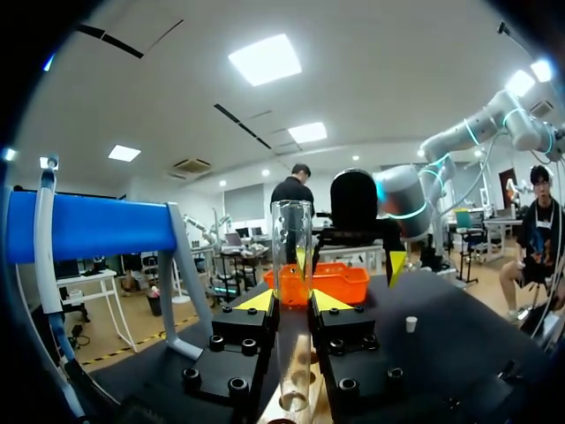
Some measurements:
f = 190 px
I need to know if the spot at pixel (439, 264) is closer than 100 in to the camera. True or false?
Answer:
True.
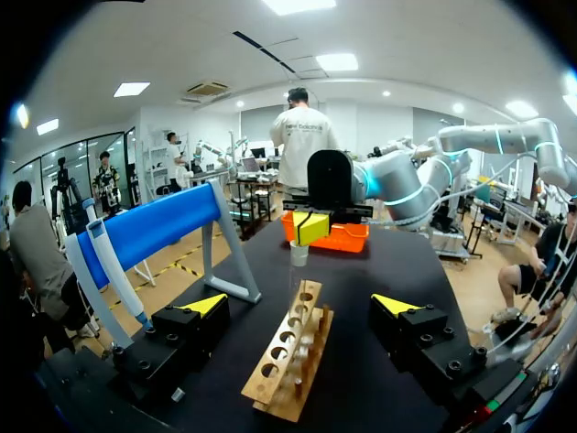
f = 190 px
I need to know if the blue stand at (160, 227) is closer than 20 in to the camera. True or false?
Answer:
True.
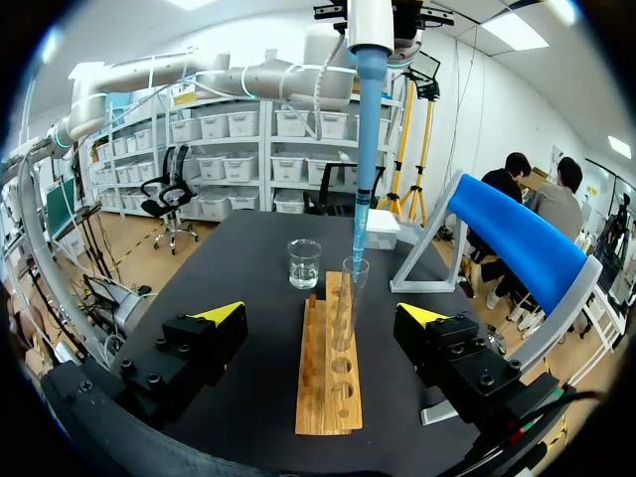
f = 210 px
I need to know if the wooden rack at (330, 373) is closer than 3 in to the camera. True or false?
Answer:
False.
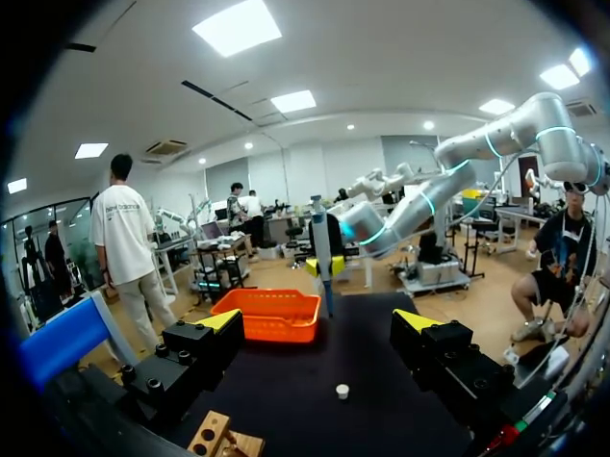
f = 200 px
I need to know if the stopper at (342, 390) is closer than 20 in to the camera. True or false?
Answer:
True.
